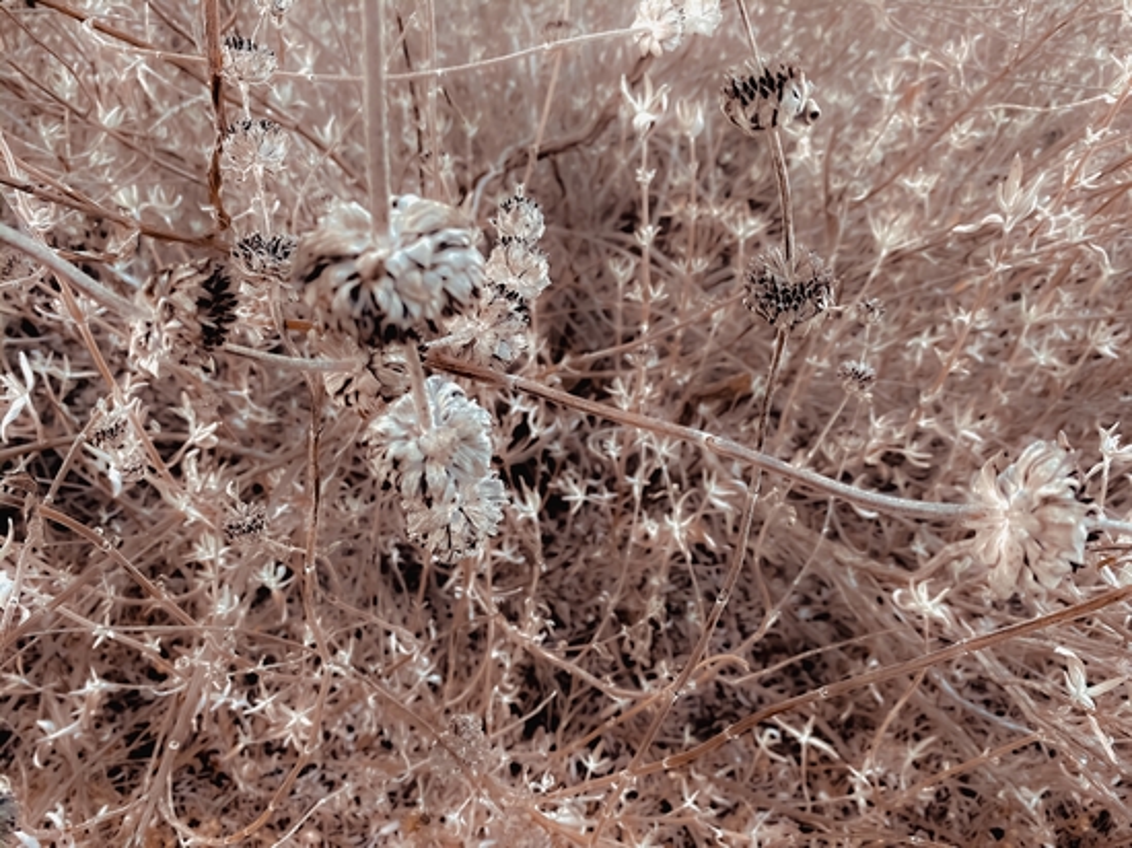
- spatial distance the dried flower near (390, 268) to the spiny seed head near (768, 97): 0.144 m
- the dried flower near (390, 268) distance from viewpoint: 0.297 m
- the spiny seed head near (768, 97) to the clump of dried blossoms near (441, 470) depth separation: 0.063 m
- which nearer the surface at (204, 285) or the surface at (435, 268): the surface at (435, 268)
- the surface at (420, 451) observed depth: 0.338 m
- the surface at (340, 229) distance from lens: 0.307 m
